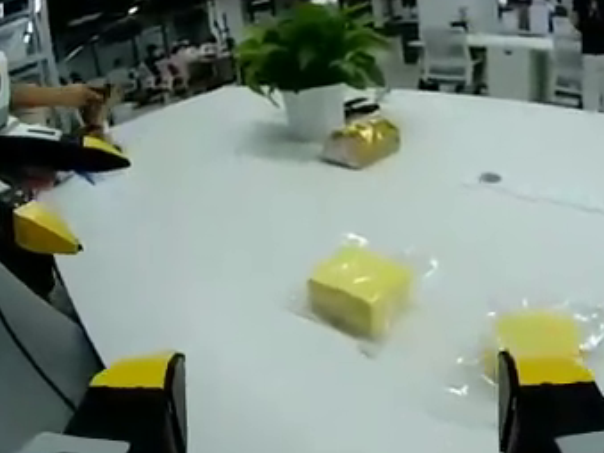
Q: Identify the one closer to the camera: pixel [86, 13] or pixel [139, 156].
A: That's pixel [139, 156].
Q: Is pixel [595, 409] or pixel [394, 275] the nearer one?
A: Pixel [595, 409] is in front.
Q: Check: pixel [293, 209] nearer than 32 in to camera?
A: Yep.
Q: Which one is farther, camera-wise: pixel [540, 295] or pixel [555, 50]?
A: I think pixel [555, 50].
Q: What is the direct line distance between pixel [540, 295] and pixel [86, 13]? Answer in inches.
A: My estimate is 245.7 in.
Q: Estimate, in the real 3D scene, the distance from pixel [139, 156] to pixel [293, 209]. Answer in inches.
A: Around 27.5 in.
